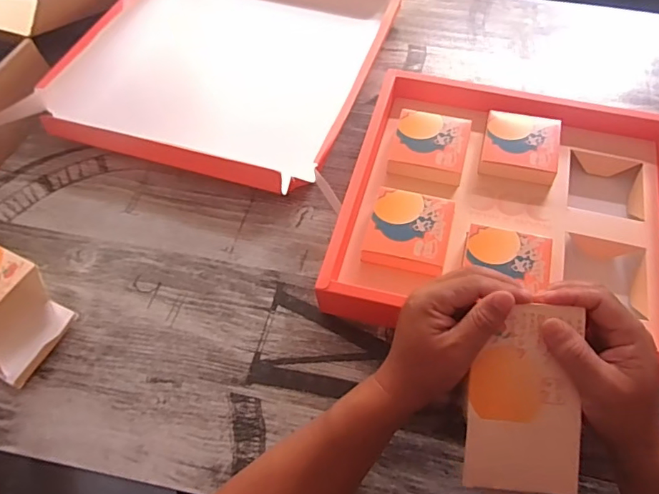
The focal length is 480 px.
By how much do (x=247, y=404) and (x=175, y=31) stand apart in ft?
1.91

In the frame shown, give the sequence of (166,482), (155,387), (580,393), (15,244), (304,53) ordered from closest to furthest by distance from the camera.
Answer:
1. (580,393)
2. (166,482)
3. (155,387)
4. (15,244)
5. (304,53)

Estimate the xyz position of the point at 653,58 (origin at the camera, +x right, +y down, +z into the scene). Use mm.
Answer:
(474, -275, 661)

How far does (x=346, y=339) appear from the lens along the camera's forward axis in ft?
1.64

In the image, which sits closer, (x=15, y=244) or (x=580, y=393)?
(x=580, y=393)

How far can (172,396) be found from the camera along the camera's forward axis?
0.49 m

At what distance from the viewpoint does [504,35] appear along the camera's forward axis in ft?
2.39

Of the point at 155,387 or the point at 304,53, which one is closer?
the point at 155,387

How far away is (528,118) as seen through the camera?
1.870 ft

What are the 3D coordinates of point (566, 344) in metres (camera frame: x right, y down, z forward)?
(0.174, 0.072, 0.334)

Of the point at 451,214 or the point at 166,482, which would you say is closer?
the point at 166,482

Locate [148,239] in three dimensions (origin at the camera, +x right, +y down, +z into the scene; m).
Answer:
(-0.206, -0.008, 0.588)

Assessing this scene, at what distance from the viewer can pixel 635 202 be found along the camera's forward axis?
53.6 cm

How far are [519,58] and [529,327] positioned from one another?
508mm

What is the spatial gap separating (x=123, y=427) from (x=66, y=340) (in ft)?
0.38

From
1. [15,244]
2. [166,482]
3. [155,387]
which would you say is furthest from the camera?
[15,244]

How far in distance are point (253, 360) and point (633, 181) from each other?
19.20 inches

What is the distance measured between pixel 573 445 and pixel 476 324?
0.385ft

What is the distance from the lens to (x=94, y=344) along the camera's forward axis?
0.53m

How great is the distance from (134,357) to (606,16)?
0.83m

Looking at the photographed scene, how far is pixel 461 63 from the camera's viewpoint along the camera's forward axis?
0.70 metres

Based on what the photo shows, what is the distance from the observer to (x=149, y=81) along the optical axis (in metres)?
0.71

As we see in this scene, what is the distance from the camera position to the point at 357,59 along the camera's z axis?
720mm
